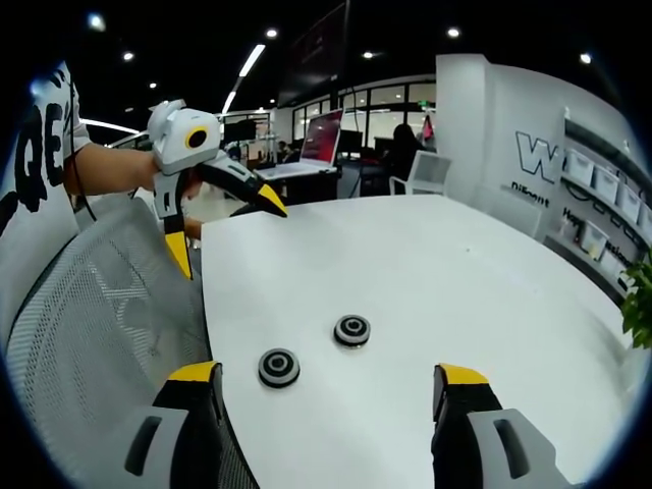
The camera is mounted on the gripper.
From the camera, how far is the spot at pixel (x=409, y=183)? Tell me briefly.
Approximately 163.4 centimeters.
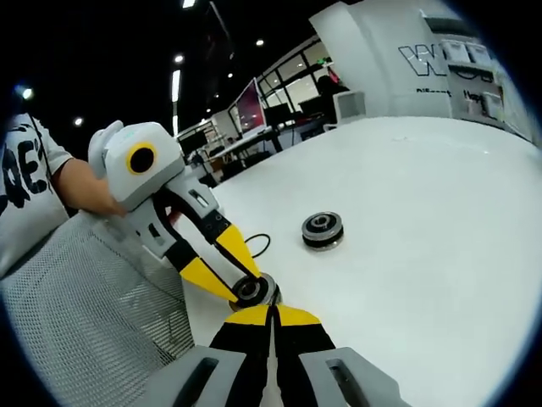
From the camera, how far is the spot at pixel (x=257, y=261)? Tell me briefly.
Approximately 19.1 centimeters.
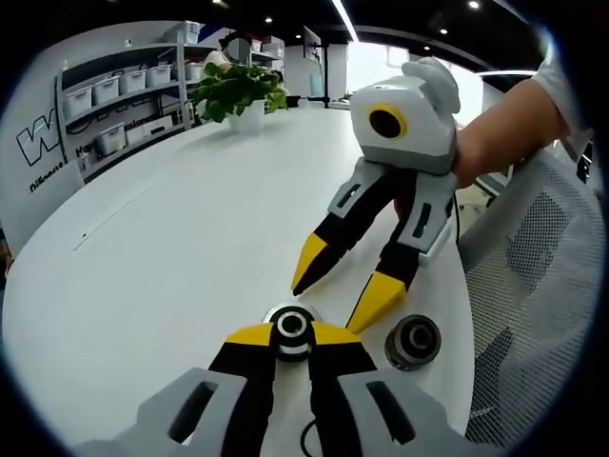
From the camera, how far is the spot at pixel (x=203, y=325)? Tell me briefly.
Approximately 13.8 centimeters.
